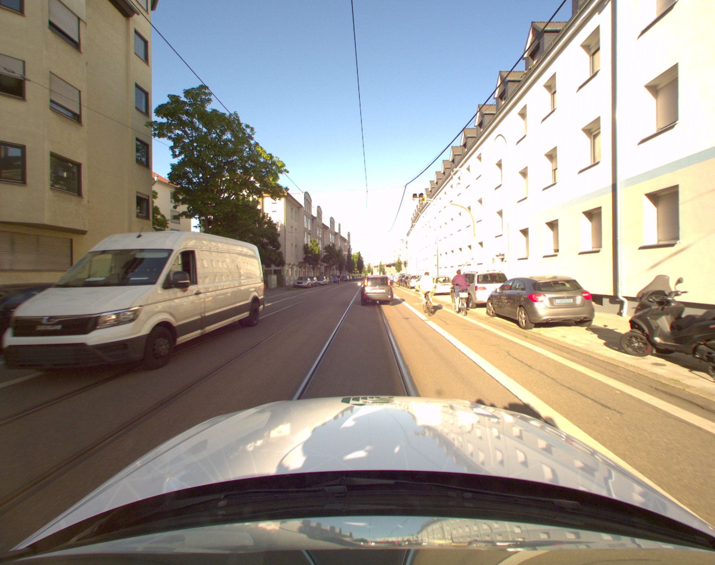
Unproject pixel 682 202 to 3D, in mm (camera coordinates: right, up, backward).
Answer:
(8247, 2005, -8037)

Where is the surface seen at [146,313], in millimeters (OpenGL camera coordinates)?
(-3540, -510, -5497)

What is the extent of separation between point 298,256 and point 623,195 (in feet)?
154

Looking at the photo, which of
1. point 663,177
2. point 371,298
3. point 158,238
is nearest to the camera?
point 158,238

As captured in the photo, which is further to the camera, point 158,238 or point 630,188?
point 630,188

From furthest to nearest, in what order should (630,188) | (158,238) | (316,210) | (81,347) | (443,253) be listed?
(316,210)
(443,253)
(630,188)
(158,238)
(81,347)

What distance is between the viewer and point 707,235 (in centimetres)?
750

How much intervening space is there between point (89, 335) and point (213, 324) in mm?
2379

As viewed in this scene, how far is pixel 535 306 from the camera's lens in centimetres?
849

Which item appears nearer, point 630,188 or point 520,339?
point 520,339

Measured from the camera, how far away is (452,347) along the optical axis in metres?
6.81

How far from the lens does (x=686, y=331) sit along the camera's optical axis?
4.94 metres

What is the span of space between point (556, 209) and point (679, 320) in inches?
383

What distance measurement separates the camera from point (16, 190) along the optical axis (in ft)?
34.2

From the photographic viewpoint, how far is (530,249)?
1586 centimetres

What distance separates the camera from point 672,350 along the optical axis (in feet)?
18.7

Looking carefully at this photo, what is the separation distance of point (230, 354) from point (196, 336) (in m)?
0.85

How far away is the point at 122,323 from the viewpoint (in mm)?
5265

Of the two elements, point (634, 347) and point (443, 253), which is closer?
point (634, 347)

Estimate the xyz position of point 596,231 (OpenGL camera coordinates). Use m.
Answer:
(8.75, 1.87, -11.69)

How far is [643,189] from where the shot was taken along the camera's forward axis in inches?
363

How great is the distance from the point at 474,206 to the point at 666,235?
15682mm

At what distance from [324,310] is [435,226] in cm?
2858
